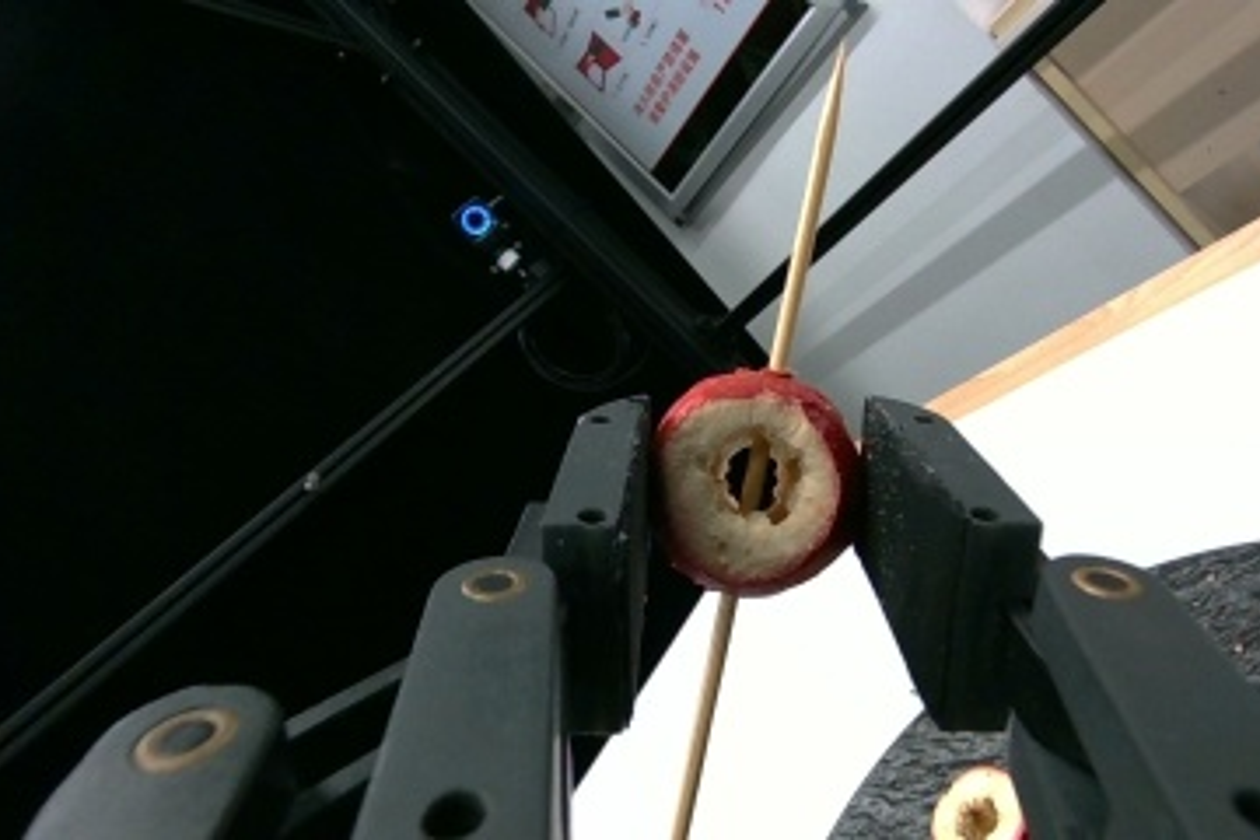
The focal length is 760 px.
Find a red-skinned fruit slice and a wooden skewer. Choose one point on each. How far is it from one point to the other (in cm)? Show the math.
Red-skinned fruit slice: at (754, 551), depth ≈ 10.4 cm
Wooden skewer: at (757, 456), depth ≈ 11.5 cm
Difference in the image plane ≈ 1.3 cm
Depth difference = 11.5 - 10.4 = 1.1 cm
Total distance = sqrt(difference in the image plane^2 + depth difference^2) = sqrt(1.3^2 + 1.1^2) = 1.7 cm
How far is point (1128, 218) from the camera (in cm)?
128.0
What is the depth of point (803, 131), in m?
1.452
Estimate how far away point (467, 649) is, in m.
0.062
